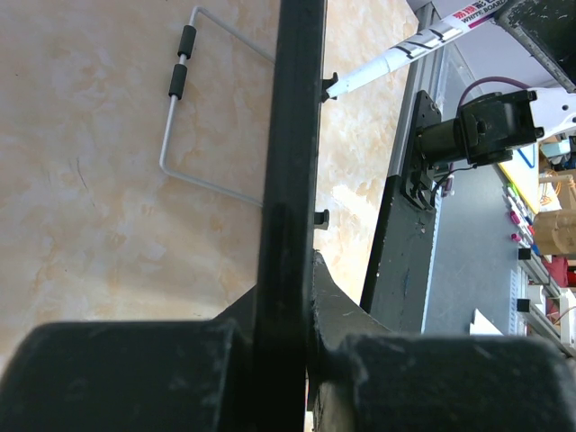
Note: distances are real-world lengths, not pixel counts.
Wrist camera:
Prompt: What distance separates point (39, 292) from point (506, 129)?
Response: 49.1 cm

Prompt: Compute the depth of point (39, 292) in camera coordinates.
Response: 20.4 cm

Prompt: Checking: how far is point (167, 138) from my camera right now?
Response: 26.9 cm

